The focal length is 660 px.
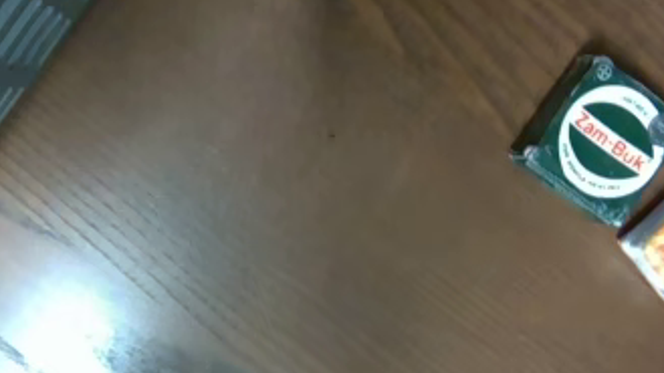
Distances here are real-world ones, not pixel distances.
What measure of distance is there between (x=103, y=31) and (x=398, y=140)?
0.162m

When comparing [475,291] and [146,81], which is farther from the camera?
[475,291]

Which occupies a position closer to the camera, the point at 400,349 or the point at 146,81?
the point at 146,81

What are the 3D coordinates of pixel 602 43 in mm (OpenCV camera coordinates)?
(141, -74, 370)

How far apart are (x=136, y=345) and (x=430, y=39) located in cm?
22.5

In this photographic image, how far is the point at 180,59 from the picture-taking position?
1.100ft

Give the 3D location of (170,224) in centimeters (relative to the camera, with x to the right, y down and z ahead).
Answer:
(-8.6, 2.0, 33.9)

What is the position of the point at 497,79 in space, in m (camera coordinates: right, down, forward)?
(0.085, -0.055, 0.362)

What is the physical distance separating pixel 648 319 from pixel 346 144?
0.200 meters

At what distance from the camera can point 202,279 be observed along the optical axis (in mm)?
344

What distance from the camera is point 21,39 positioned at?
0.229m

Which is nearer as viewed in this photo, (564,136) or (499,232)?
(564,136)

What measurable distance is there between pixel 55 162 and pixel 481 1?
236 millimetres

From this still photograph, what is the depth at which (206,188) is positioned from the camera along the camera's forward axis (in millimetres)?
341

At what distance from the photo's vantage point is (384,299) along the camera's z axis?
0.360 m

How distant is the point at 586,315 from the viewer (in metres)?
0.378

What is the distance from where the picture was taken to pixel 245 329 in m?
0.349

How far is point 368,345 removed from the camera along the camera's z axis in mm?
360

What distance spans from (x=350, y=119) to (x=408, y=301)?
104 millimetres

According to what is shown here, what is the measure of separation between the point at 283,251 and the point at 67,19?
0.156m

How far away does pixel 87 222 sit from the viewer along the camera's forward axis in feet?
1.090
